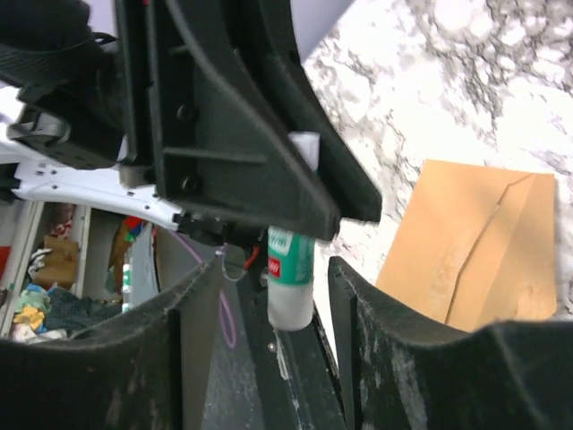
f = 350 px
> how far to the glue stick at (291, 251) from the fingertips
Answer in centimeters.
My estimate: 1.8 cm.
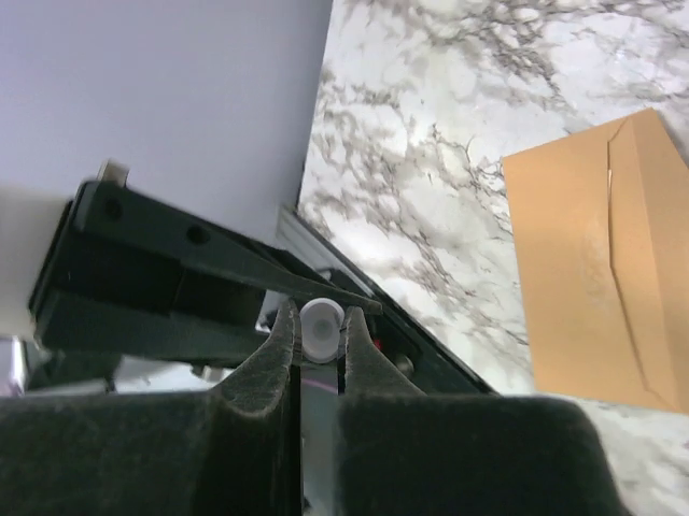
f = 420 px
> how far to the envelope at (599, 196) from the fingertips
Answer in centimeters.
My estimate: 28.2 cm.
